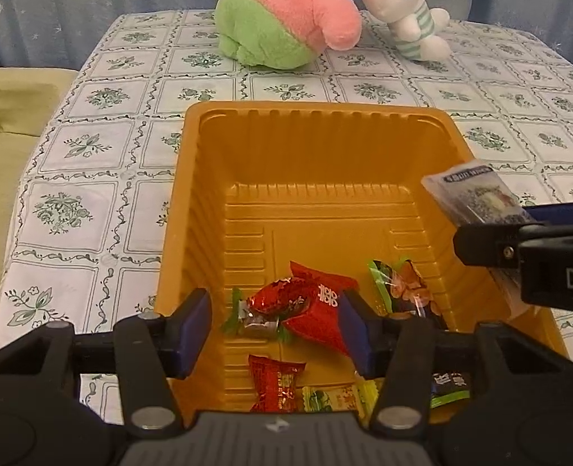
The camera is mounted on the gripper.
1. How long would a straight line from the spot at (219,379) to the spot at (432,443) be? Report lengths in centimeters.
19.0 centimeters
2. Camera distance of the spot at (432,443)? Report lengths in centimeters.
5.8 centimeters
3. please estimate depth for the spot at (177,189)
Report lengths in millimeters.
246 millimeters
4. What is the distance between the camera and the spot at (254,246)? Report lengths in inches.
11.9 inches
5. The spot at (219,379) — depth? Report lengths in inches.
9.1 inches
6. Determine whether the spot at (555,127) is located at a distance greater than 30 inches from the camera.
no
